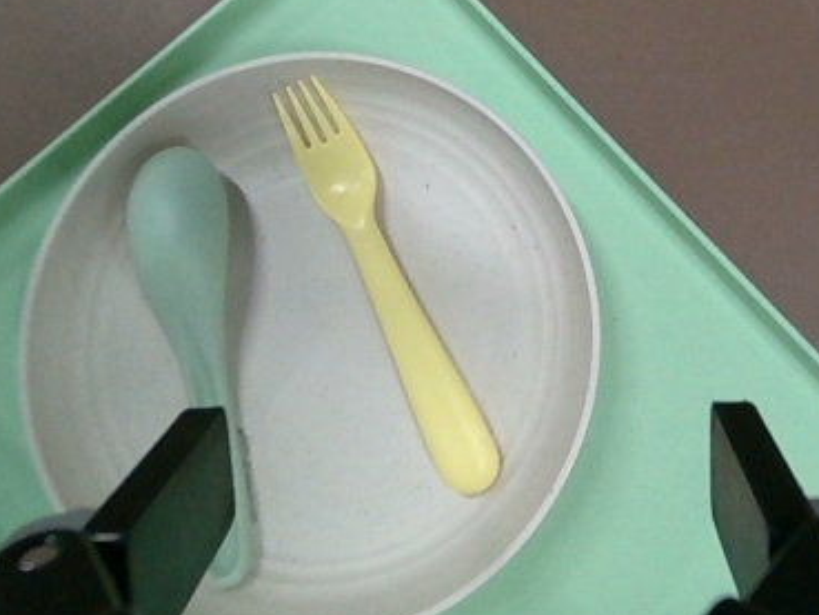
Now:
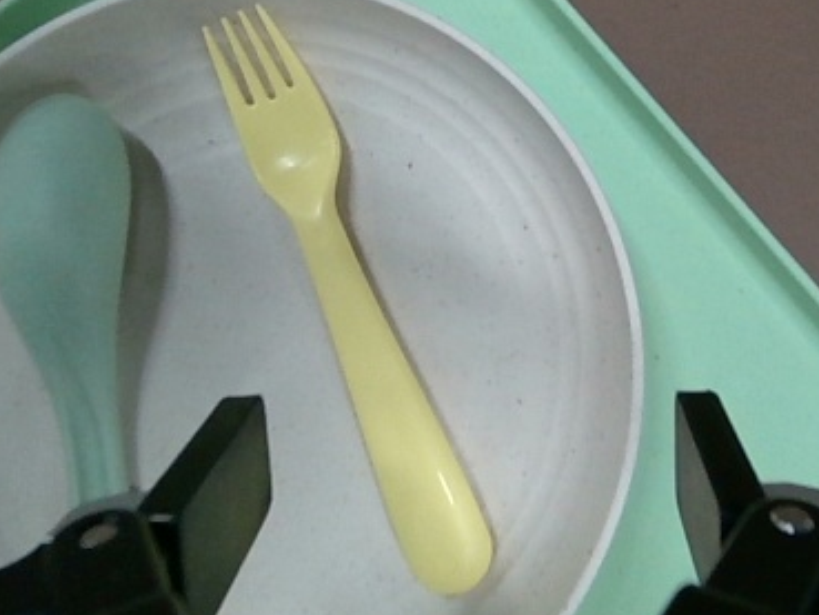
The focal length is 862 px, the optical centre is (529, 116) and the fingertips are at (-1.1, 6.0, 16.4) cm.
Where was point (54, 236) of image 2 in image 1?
[177, 248]
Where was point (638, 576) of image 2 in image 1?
[610, 472]
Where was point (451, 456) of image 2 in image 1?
[467, 395]
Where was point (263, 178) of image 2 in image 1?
[320, 201]
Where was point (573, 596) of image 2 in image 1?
[556, 484]
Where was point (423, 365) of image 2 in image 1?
[443, 331]
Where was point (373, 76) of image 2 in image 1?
[397, 122]
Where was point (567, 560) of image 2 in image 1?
[552, 462]
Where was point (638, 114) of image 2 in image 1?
[592, 140]
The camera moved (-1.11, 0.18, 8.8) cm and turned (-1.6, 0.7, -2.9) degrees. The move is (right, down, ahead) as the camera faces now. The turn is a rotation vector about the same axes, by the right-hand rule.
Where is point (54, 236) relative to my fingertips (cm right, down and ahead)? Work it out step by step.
Match in image 1: (177, 248)
Lens distortion: small
Without the rotation = (177, 248) rotated by (1.6, -0.7, 2.9) degrees = (160, 206)
Disparity in x = 160 - 54 = 106 px
Pixels from centre = 160 - 529 = -369 px
Depth = (focal length * move right - pixels from centre * move ahead) / disparity = (862 * (-1.11) - (-369) * 8.8) / 106 = (-956.82 - (-3247.2)) / 106 = 2290.38 / 106 = 21.6 cm
Right of the camera = (x - centre x) * depth / focal length = (54 - 529) * 21.6 / 862 = -11.9 cm
Down from the camera = (y - centre y) * depth / focal length = (236 - 116) * 21.6 / 862 = 3.0 cm
Offset = (right, down, depth) - fingertips = (-11.9, 3.0, 21.6) - (-1.1, 6.0, 16.4) = (-10.8, -3.0, 5.2) cm
Would closing now pinch that exact spot? no
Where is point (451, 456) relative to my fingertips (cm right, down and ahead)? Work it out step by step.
Match in image 1: (467, 395)
Lens distortion: small
Without the rotation = (467, 395) rotated by (1.6, -0.7, 2.9) degrees = (444, 365)
Disparity in y = 365 - 456 = -91 px
Pixels from centre = 365 - 116 = 249 px
Depth = (focal length * move down - pixels from centre * move ahead) / disparity = (862 * 0.18 - 249 * 8.8) / (-91) = (155.16 - 2191.2) / (-91) = -2036.04 / (-91) = 22.4 cm
Right of the camera = (x - centre x) * depth / focal length = (451 - 529) * 22.4 / 862 = -2.0 cm
Down from the camera = (y - centre y) * depth / focal length = (456 - 116) * 22.4 / 862 = 8.8 cm
Offset = (right, down, depth) - fingertips = (-2.0, 8.8, 22.4) - (-1.1, 6.0, 16.4) = (-0.9, 2.8, 6.0) cm
Would closing now pinch that exact spot? no
